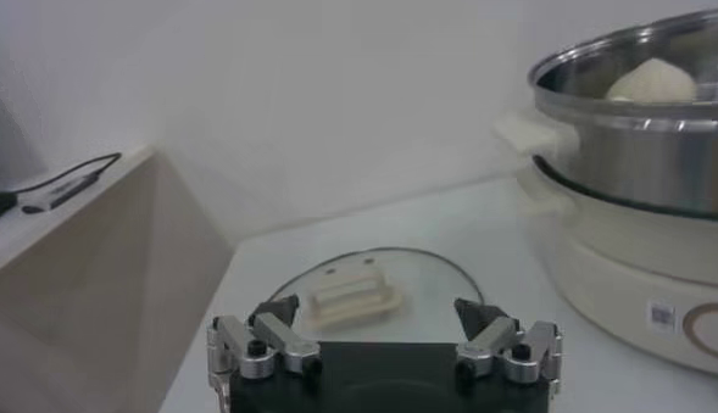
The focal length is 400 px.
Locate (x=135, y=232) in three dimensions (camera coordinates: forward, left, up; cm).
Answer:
(72.8, 40.5, -4.7)

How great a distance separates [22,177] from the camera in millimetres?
685

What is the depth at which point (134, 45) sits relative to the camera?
0.588 metres

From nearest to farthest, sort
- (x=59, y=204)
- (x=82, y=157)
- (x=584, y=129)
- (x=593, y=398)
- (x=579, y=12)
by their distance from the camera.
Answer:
(x=584, y=129) < (x=593, y=398) < (x=59, y=204) < (x=579, y=12) < (x=82, y=157)

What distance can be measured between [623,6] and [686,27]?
0.637ft

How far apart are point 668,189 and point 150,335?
907mm

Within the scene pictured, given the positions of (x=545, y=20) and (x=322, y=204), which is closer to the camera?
(x=545, y=20)

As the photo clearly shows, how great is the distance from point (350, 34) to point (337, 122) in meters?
0.130

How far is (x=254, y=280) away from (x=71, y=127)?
0.393 metres

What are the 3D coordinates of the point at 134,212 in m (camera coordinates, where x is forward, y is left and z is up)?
(0.710, 0.397, -0.011)

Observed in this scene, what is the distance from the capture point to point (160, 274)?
2.519 feet

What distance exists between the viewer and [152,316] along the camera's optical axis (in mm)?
814

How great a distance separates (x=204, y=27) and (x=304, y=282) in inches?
15.38

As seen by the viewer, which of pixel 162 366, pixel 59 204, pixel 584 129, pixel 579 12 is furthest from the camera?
pixel 162 366

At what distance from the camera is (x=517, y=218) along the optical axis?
551 mm

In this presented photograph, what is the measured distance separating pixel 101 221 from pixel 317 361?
2.377 feet

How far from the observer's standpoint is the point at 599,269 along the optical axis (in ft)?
1.093

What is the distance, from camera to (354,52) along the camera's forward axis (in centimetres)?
58.7

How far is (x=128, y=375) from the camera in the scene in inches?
35.07

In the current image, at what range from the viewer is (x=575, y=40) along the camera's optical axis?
1.876 feet

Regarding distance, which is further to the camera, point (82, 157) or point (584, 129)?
point (82, 157)

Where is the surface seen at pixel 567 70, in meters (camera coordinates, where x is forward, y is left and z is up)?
(0.396, -0.208, 0.136)

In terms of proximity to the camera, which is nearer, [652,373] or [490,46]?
[652,373]
